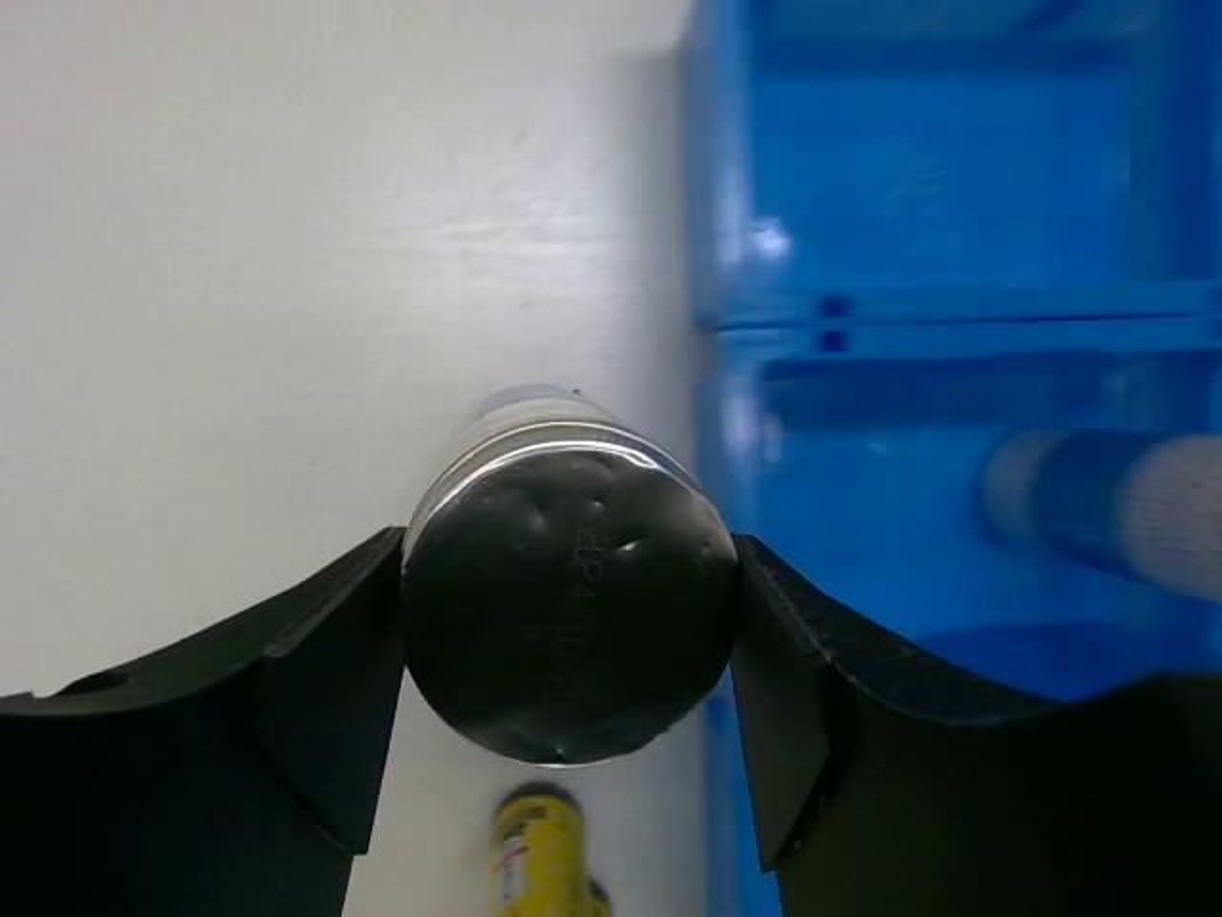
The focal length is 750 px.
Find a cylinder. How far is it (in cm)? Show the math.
Position in the image: (569, 602)
Endpoints: (481, 744), (654, 443)
Size in pixels = sqrt((654 - 481)^2 + (744 - 443)^2) = 347 px
True size ≈ 5.8 cm
Distance from the camera = focal length * true size / size in pixels = 750 * 5.8 / 347 = 12.5 cm
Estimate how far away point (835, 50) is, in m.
0.337
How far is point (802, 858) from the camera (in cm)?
8.9
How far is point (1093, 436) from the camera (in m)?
0.301
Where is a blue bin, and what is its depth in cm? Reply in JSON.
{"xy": [957, 205], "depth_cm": 35.7}
